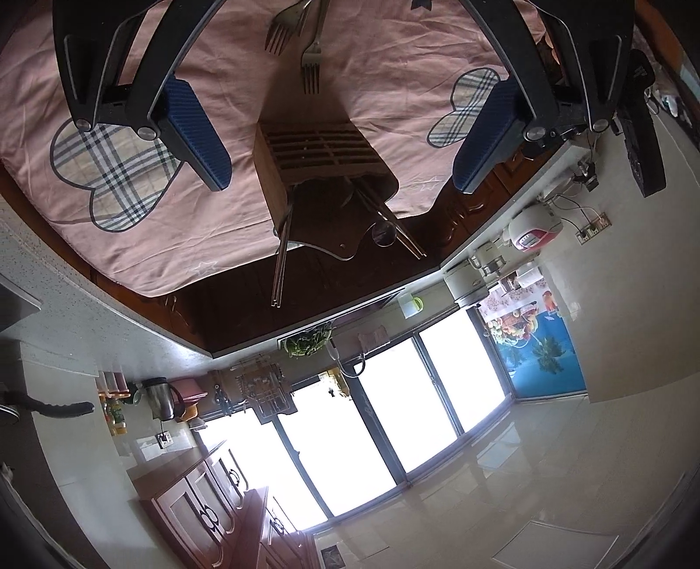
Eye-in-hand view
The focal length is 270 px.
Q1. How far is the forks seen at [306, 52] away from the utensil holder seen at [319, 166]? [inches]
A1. 5.4 inches

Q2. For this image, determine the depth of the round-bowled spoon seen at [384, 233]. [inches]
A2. 13.6 inches

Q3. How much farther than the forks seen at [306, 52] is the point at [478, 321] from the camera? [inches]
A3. 83.6 inches

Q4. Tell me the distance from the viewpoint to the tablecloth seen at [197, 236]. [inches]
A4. 16.7 inches

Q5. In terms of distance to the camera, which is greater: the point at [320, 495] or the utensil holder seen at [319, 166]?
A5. The point at [320, 495]

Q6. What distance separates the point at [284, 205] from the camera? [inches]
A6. 10.3 inches

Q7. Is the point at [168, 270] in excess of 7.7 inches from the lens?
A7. Yes

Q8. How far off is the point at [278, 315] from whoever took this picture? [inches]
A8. 51.6 inches

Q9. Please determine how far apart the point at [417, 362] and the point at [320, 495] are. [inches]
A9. 54.8 inches

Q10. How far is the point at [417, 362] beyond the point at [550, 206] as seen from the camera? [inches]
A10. 39.8 inches

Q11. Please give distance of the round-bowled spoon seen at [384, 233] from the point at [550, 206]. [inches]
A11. 54.1 inches

